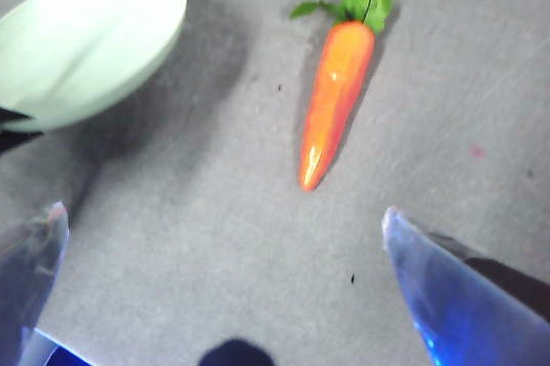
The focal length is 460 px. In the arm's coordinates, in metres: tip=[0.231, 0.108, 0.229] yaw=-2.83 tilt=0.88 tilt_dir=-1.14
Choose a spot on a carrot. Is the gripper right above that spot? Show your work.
Carrot: at (334, 97)
Where the gripper would land: (269, 317)
Offset right in the picture ≈ 0.057 m
Offset up in the picture ≈ 0.153 m
Picture right, in the arm's axes = (cos(yaw), sin(yaw)) = (cos(-2.83), sin(-2.83)) = (-0.952, -0.307)
Picture up, in the arm's axes = (-sin(yaw), cos(yaw)) = (0.307, -0.952)
Move = offset right × picture right + offset up × picture up = 0.057 × (-0.952, -0.307) + 0.153 × (0.307, -0.952) = (-0.007, -0.163) m
Goal = tip + move = (0.231, 0.108) + (-0.007, -0.163) = (0.224, -0.055) m
Length of the move = √((-0.007)² + (-0.163)²) = 0.163 m
Lined up (within 0.02 m)? 0.163 ≥ 0.02, so no
